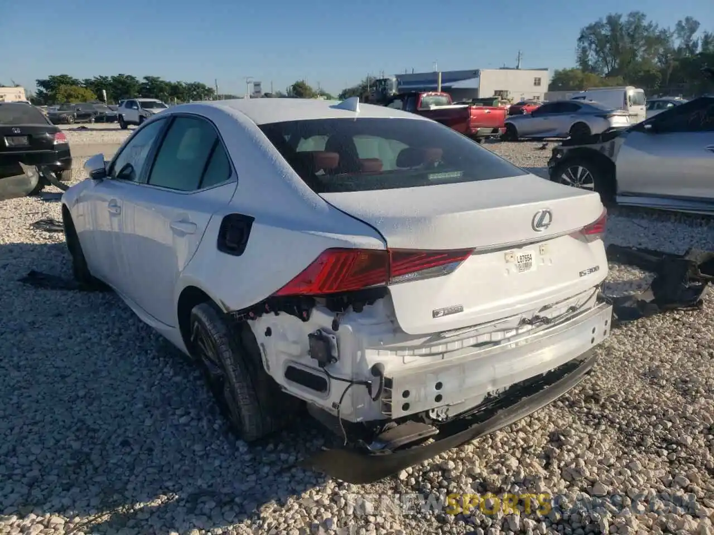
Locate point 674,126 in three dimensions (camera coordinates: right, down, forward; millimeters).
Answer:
(3845, -1708, 7285)

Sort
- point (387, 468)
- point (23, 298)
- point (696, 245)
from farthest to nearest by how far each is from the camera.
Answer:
point (696, 245) > point (23, 298) > point (387, 468)

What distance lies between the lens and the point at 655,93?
55188mm

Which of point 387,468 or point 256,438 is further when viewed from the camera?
point 256,438

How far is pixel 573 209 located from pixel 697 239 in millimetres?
5062

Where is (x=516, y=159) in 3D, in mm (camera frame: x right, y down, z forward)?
(4135, -2807, 15547)

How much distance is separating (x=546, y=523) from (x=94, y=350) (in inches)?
122

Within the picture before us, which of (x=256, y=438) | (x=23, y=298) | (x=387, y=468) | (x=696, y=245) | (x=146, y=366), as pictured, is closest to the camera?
(x=387, y=468)

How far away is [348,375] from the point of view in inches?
85.9

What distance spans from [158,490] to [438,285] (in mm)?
1544

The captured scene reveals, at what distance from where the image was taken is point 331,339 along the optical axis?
2.20 meters

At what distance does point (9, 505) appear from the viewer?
2.55 m

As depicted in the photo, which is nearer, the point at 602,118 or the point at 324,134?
the point at 324,134

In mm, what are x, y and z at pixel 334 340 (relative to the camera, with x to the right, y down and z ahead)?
(-80, 266, 2193)

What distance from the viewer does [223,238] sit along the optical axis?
271 centimetres

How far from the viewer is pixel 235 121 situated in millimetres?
3072

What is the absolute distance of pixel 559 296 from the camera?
266 cm

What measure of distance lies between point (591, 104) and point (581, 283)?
19631mm

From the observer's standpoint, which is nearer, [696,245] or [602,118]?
[696,245]

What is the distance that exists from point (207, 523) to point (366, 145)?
6.21ft

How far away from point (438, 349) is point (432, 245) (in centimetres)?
40

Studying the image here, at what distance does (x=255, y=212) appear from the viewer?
2.60 m

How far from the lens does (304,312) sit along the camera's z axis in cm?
227
